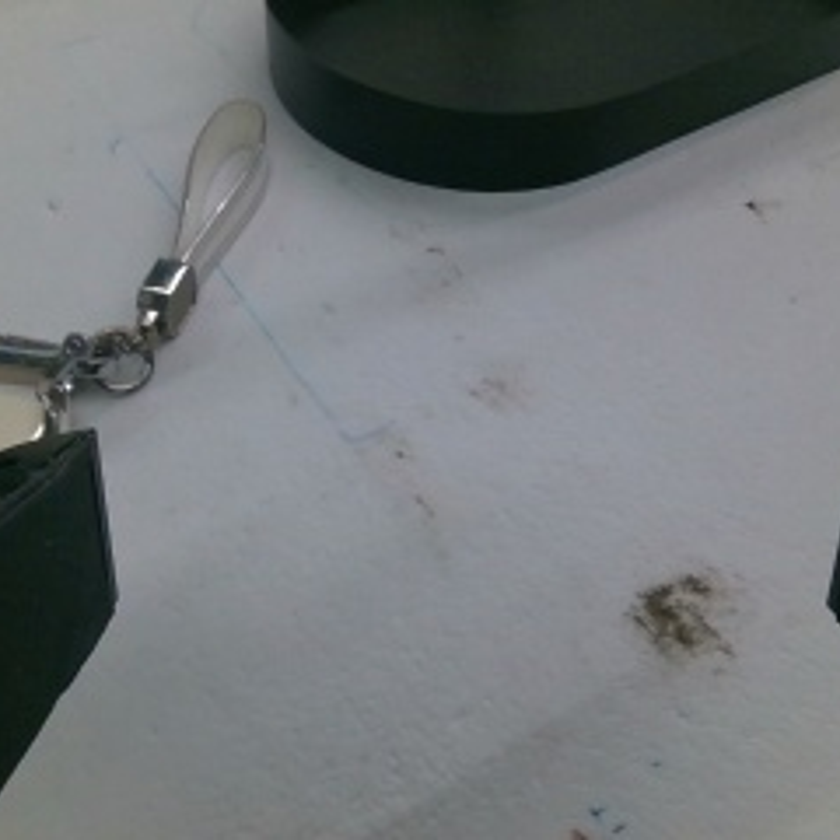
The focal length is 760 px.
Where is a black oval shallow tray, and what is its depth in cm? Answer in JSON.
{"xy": [495, 124], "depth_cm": 23.4}
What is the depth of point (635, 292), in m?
0.234
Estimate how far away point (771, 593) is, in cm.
17.9
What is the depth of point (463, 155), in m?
0.243
